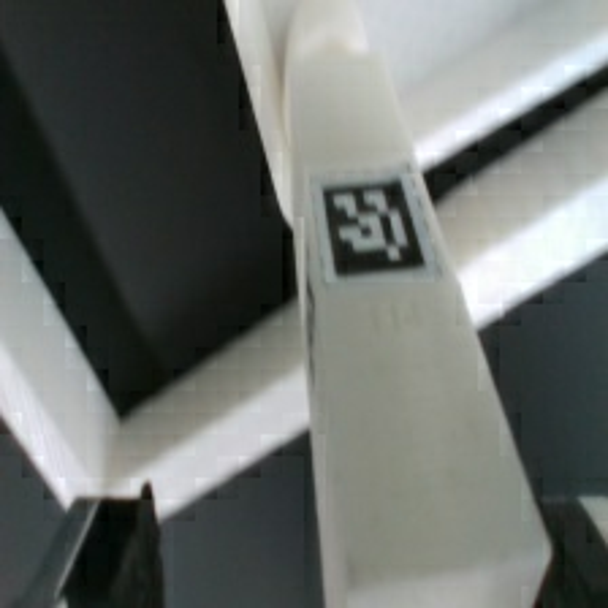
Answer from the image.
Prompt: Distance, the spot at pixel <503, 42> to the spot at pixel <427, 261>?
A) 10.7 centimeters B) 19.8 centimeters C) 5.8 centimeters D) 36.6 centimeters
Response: A

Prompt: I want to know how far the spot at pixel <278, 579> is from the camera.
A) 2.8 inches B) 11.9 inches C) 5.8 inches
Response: B

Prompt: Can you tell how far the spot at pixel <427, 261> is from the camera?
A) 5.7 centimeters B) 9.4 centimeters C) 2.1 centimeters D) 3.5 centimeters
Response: B

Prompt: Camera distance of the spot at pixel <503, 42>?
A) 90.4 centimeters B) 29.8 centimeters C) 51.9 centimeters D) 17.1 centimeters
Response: D

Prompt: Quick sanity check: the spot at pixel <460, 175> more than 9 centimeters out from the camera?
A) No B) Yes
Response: B

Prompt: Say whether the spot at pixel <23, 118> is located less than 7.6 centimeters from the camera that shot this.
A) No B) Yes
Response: A

